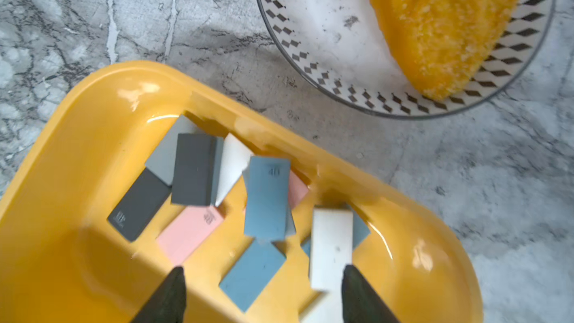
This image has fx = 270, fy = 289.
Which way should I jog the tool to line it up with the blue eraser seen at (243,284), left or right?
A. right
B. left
B
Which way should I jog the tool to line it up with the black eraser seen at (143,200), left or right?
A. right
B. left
B
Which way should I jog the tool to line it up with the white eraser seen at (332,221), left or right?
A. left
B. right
B
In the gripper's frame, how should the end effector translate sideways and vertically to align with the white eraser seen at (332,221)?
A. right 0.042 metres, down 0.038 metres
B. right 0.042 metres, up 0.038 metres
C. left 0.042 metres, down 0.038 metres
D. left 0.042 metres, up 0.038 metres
A
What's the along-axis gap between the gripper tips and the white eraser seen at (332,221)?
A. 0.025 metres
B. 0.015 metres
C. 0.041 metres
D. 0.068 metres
D
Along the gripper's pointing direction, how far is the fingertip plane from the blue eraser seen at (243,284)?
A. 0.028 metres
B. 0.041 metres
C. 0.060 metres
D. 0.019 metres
C
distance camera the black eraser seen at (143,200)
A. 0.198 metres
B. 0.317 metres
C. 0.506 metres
A
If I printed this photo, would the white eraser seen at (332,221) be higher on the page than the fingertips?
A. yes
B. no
A
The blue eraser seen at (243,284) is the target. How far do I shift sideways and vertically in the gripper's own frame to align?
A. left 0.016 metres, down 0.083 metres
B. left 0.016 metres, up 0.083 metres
A
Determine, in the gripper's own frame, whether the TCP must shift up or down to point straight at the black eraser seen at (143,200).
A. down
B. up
A
